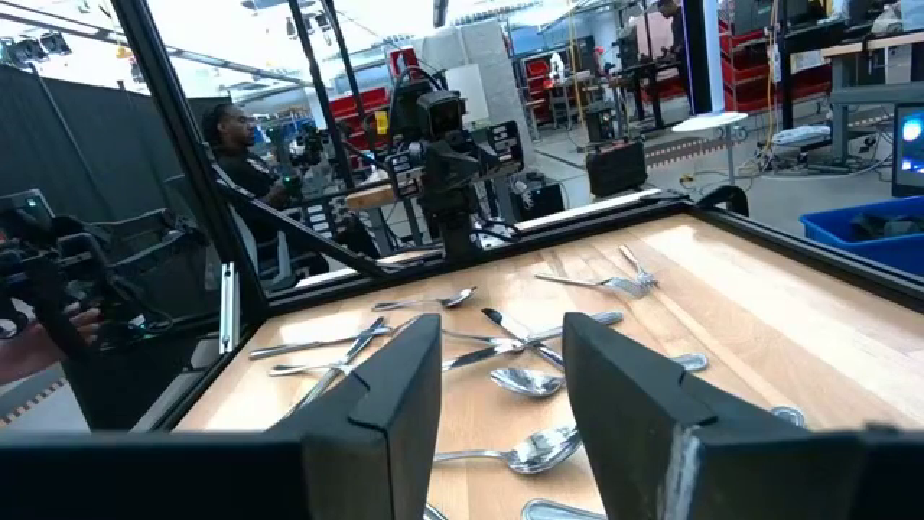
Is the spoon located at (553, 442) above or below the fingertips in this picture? below
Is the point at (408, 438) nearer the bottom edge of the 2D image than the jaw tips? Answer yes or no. yes
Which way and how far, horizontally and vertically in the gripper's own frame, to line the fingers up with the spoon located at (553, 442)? right by 5.3 cm, then down by 17.4 cm
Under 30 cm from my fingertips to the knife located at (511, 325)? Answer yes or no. no
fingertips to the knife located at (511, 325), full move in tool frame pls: right by 4.6 cm, then down by 20.1 cm, then forward by 37.0 cm
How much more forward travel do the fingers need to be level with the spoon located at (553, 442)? ~15.9 cm
